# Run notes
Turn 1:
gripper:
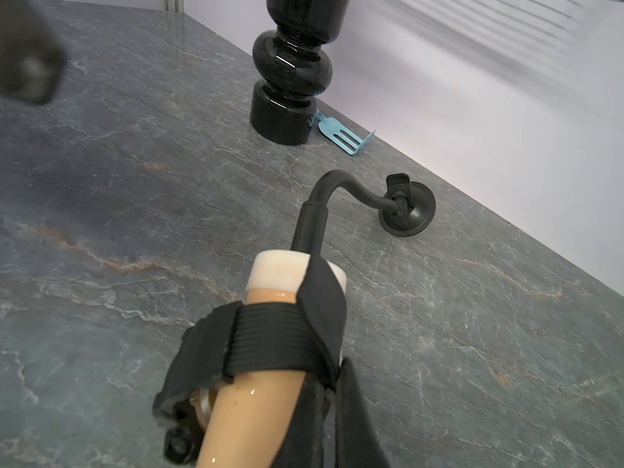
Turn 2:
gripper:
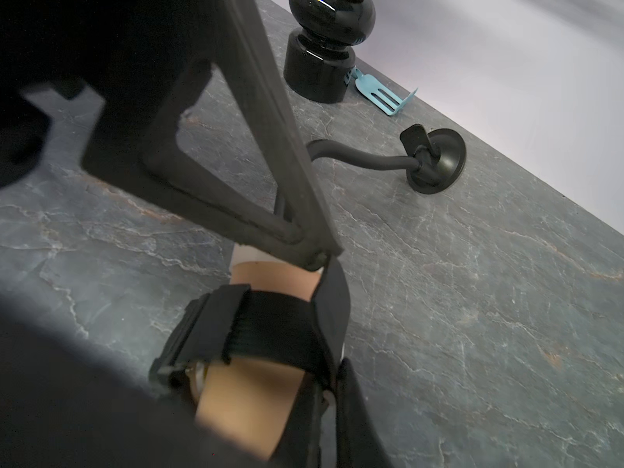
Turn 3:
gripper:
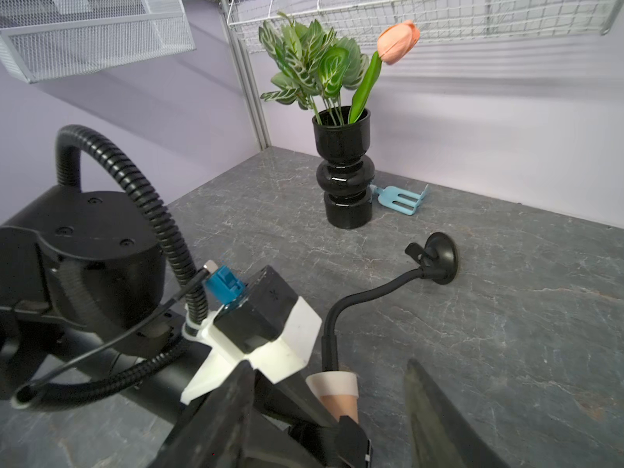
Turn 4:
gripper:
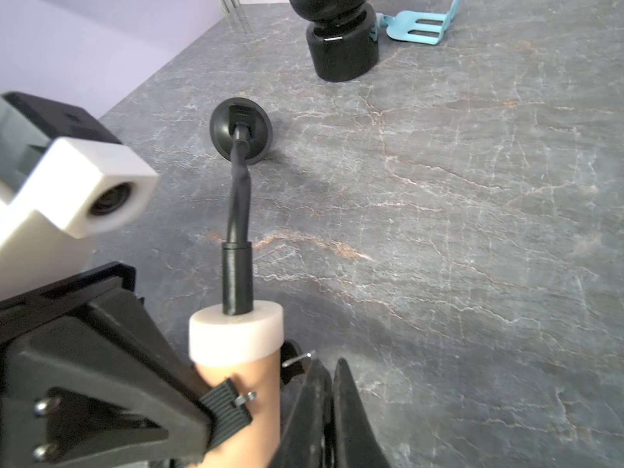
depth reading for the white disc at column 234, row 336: 13 cm.
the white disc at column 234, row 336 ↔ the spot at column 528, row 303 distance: 18 cm.
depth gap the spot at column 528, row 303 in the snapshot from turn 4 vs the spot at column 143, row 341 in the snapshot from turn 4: 3 cm.
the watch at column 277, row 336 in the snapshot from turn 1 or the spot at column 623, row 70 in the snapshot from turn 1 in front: The watch at column 277, row 336 in the snapshot from turn 1.
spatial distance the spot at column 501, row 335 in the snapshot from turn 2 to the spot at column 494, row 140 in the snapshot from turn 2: 35 cm.
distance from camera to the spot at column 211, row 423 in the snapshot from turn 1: 8 cm.
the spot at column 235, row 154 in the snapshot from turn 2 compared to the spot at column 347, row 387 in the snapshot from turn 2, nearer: The spot at column 347, row 387 in the snapshot from turn 2.
